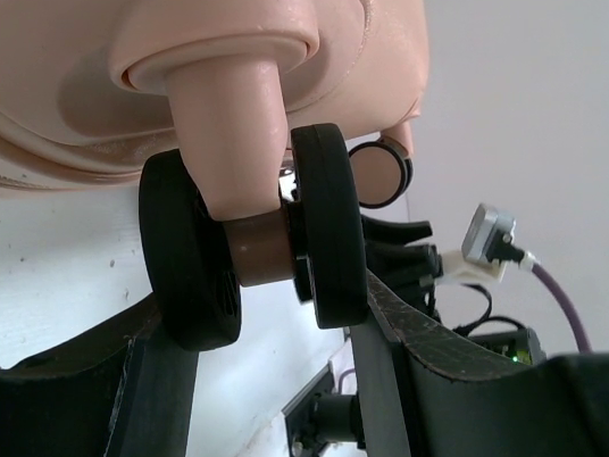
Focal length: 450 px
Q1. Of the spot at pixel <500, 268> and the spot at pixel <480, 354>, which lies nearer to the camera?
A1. the spot at pixel <480, 354>

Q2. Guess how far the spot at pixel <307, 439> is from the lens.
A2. 60.1 cm

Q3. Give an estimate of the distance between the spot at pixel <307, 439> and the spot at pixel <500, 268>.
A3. 40.0 cm

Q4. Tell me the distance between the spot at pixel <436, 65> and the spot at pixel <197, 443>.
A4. 81.7 cm

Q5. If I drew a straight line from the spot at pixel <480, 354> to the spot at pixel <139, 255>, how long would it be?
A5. 31.5 cm

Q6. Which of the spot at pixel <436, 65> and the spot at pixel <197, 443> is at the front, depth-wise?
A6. the spot at pixel <197, 443>

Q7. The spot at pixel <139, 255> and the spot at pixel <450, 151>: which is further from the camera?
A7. the spot at pixel <450, 151>

